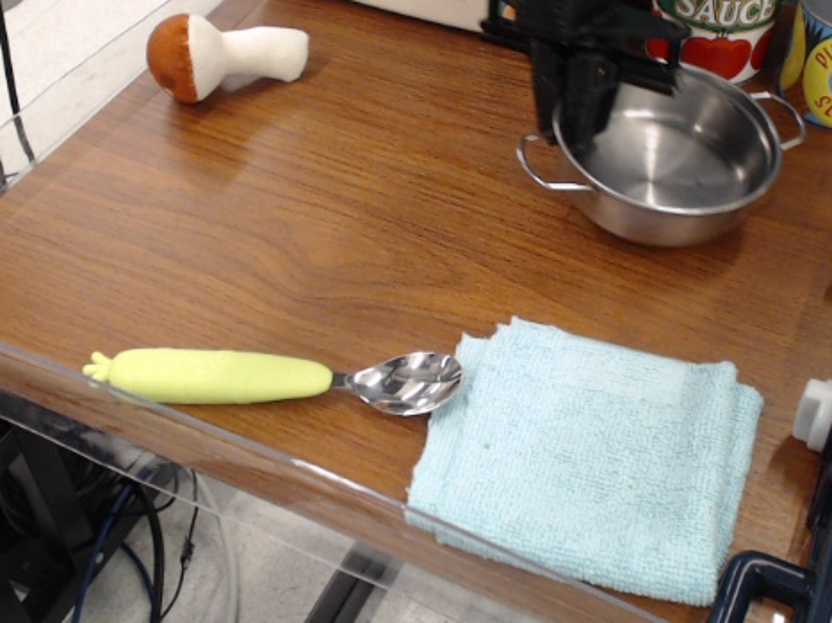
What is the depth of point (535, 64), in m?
0.487
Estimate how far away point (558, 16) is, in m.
0.442
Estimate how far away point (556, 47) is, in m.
0.480
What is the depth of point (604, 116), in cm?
50.5
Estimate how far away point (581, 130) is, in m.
0.489
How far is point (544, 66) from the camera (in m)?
0.484
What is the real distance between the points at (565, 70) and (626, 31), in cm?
4.8
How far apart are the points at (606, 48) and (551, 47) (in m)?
0.025
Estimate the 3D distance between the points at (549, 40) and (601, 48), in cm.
2.5
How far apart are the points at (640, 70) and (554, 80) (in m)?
0.042
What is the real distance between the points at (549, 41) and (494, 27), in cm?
3.4
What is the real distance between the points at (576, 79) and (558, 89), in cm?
1.9
